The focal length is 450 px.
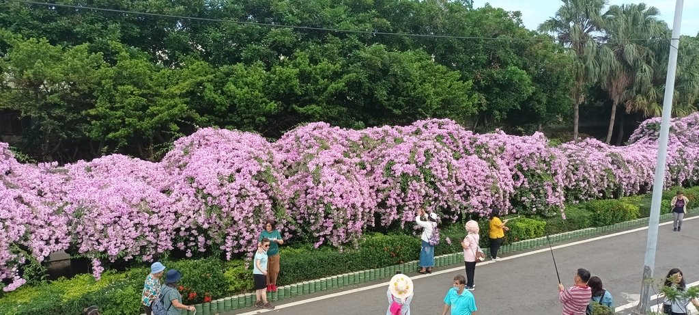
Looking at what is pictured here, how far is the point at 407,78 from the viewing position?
15875 mm

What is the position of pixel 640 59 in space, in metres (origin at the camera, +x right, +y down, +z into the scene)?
(16.14, -5.45, 24.94)

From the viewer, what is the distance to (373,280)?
30.8ft

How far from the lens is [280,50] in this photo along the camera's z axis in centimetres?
1581

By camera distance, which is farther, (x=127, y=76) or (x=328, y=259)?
(x=127, y=76)

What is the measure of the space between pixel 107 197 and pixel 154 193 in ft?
2.51

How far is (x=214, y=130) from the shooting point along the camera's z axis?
10477 millimetres

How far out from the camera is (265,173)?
353 inches

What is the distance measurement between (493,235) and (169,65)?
11825mm

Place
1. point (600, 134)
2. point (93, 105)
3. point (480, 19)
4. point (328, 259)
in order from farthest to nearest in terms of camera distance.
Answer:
1. point (600, 134)
2. point (480, 19)
3. point (93, 105)
4. point (328, 259)

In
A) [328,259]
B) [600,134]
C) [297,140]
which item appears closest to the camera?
[328,259]

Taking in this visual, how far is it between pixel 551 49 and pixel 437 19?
6.92m

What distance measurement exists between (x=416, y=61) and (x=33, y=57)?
1234 cm

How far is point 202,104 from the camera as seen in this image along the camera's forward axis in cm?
1408

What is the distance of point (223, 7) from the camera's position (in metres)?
15.6

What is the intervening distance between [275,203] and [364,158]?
268 cm

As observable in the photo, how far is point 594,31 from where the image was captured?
82.8 feet

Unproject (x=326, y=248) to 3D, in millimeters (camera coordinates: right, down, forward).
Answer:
(-479, 1900, 9414)

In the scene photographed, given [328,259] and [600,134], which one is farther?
[600,134]

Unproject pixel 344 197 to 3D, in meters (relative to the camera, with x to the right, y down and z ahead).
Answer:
(-0.11, 0.83, 9.30)

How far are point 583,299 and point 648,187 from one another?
14970 mm

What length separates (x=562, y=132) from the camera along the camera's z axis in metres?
30.7

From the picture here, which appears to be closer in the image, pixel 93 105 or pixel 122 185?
pixel 122 185
